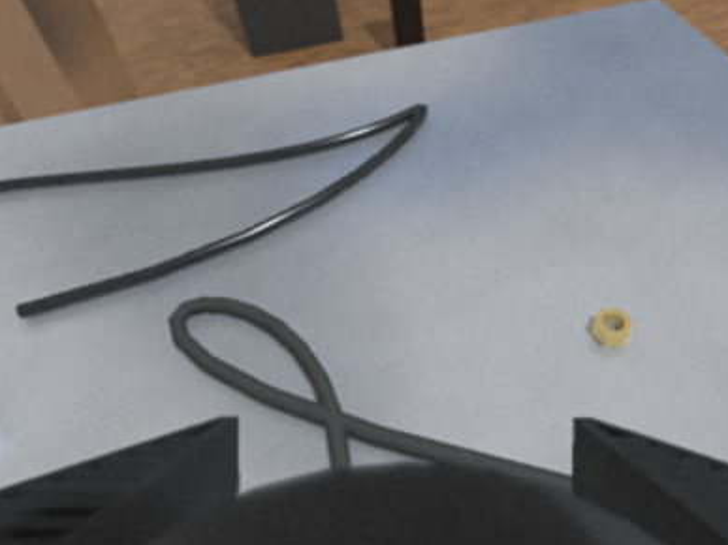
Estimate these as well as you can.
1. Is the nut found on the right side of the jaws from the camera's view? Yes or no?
Yes.
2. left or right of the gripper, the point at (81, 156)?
Left.
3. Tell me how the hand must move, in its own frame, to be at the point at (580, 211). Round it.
Right by 3 inches, up by 2 inches and forward by 6 inches.
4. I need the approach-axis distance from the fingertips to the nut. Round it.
Approx. 4 inches.
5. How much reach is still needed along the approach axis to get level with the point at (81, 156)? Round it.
Approx. 9 inches.
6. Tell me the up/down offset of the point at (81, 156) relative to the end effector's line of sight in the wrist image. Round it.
Up by 4 inches.
